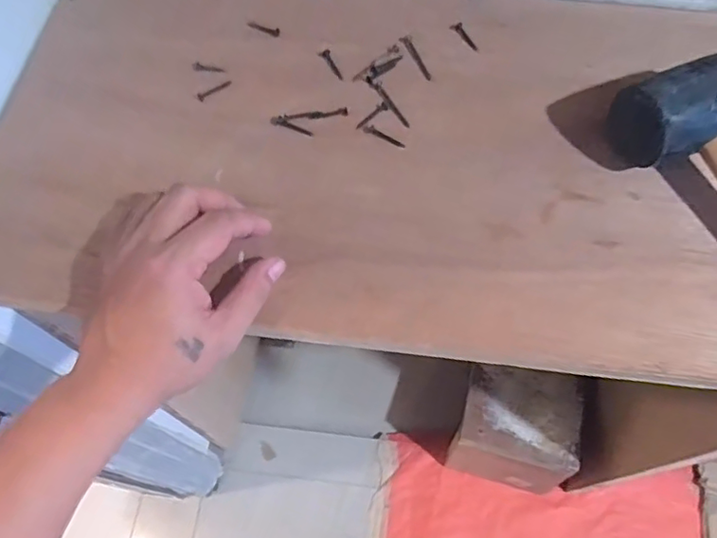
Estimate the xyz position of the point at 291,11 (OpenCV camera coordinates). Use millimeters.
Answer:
(-58, -221, 494)

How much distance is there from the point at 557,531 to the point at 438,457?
0.884ft

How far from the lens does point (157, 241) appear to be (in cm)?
34.5

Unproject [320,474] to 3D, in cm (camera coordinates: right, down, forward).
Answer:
(-7.9, 42.7, 119.6)

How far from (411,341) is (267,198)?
14.7cm

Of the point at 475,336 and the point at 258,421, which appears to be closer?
the point at 475,336

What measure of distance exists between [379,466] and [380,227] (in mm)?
902

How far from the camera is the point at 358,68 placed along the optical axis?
46.5 centimetres

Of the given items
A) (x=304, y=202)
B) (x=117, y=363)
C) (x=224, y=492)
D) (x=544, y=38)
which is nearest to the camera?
(x=117, y=363)

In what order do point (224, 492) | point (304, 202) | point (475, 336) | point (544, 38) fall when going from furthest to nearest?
point (224, 492) → point (544, 38) → point (304, 202) → point (475, 336)

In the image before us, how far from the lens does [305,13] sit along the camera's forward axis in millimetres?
494

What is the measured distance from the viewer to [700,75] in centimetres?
37.6

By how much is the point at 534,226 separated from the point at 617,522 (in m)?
0.99

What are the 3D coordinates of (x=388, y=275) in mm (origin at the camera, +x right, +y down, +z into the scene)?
(20, 4, 386)

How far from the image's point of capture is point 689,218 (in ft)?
1.32

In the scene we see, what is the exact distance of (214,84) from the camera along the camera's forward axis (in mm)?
462

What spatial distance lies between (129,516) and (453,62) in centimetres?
110.2

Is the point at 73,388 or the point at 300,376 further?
the point at 300,376

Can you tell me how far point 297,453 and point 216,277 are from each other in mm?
909

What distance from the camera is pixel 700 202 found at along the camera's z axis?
0.41 meters

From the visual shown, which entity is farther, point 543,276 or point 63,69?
point 63,69

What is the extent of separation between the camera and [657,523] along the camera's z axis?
1.13m

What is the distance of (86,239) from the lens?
15.97 inches
